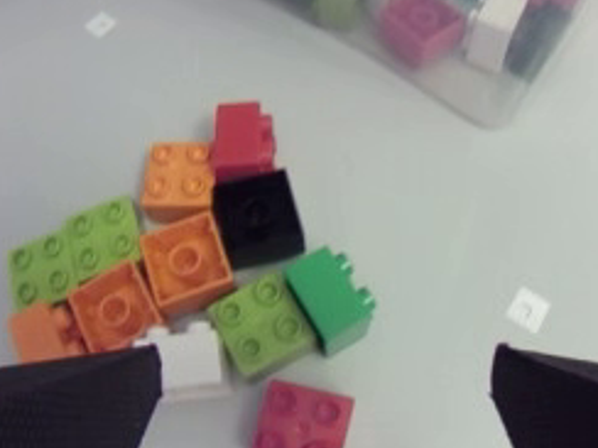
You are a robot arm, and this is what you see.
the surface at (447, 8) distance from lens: 0.209 meters
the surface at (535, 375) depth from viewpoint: 0.085 meters
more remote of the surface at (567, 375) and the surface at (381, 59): the surface at (381, 59)
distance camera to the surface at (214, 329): 0.208 meters
